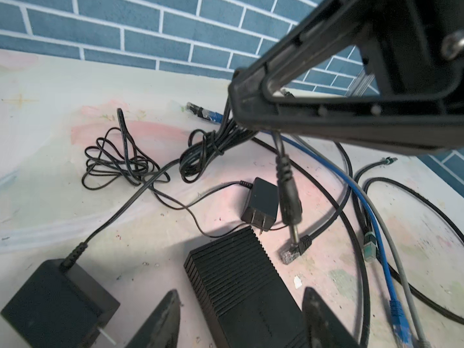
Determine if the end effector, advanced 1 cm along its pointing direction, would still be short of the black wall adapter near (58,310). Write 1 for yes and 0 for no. 1
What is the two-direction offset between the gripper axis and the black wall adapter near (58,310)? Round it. 11 cm to the left; 4 cm down
